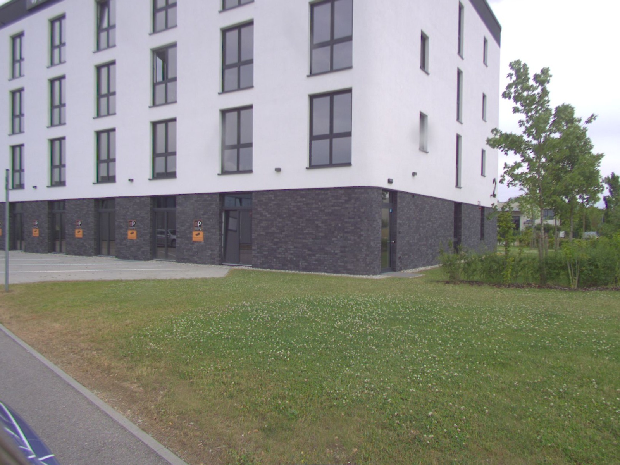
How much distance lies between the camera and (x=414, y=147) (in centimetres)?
1490

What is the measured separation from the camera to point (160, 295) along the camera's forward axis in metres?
8.90

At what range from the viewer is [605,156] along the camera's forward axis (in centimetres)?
1043

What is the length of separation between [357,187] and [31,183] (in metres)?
20.0

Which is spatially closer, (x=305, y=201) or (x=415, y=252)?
(x=305, y=201)

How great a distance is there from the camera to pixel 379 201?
12779mm

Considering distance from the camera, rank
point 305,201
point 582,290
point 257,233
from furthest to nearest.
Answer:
point 257,233 → point 305,201 → point 582,290

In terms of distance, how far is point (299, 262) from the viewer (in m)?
13.8

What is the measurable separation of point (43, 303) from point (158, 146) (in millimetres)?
11137

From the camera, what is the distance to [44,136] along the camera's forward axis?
21.8 metres

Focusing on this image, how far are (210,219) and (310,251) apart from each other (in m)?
4.82

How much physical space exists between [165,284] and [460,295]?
25.2ft

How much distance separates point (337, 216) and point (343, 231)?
56 centimetres

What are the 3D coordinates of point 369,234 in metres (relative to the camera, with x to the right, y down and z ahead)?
(1.96, 0.07, 12.66)

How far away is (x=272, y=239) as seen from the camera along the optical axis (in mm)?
14408

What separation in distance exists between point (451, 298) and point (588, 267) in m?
3.98

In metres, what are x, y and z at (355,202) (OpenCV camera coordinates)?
(1.51, -0.95, 12.77)

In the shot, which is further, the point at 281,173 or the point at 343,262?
the point at 281,173

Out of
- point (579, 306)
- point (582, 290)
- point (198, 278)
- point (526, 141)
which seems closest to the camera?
point (579, 306)

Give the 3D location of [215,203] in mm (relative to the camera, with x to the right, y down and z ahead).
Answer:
(-3819, -1142, 15751)

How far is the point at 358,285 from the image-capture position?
1035cm

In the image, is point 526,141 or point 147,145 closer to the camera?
point 526,141

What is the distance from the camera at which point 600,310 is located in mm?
6544
